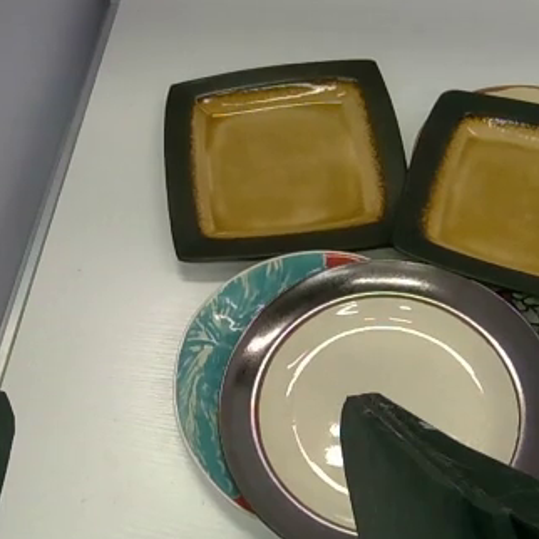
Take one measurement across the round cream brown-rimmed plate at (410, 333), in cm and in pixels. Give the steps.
Real span: about 21.8 cm
Opposite edges: (231, 470), (533, 332)
Span in the image = sqrt((533 - 231)^2 + (470 - 332)^2) = 332 px
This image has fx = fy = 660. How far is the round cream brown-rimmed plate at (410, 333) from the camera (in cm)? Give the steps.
Distance from the camera = focal length * real span / span in the image = 660 * 21.8 / 332 = 43.3 cm
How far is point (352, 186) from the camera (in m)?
0.549
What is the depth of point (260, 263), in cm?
51.1
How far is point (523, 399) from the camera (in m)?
0.415
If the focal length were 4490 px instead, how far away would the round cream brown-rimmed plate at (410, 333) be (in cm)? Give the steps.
Distance from the camera = focal length * real span / span in the image = 4490 * 21.8 / 332 = 294.8 cm
